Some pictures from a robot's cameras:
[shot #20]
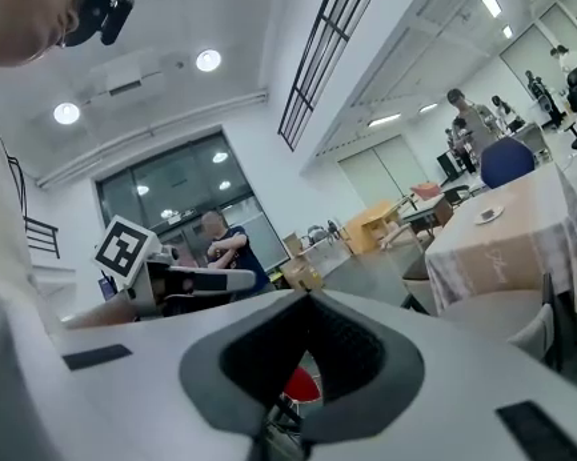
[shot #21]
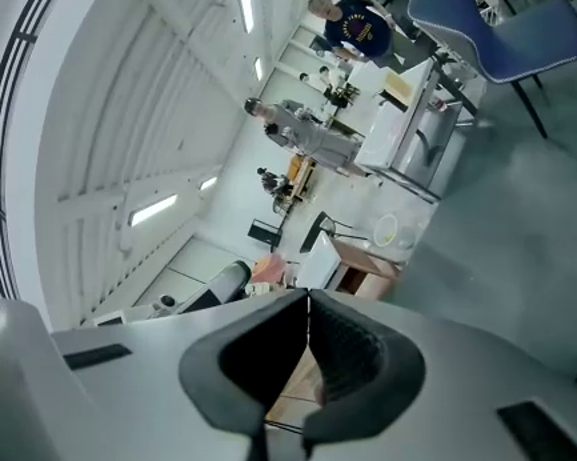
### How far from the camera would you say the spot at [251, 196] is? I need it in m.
4.93 m

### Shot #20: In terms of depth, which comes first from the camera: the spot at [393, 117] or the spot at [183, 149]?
the spot at [393, 117]

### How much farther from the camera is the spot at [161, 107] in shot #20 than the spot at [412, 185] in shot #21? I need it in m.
2.65 m

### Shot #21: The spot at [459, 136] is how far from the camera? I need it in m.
0.97 m

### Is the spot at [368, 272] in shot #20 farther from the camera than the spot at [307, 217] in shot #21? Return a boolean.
false

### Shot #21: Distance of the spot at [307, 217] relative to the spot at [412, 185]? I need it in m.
3.22 m

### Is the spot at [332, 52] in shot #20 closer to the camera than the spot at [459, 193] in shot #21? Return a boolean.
false

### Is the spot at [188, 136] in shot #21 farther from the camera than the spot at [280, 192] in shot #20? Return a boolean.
false

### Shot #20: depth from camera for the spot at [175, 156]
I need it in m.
4.46 m

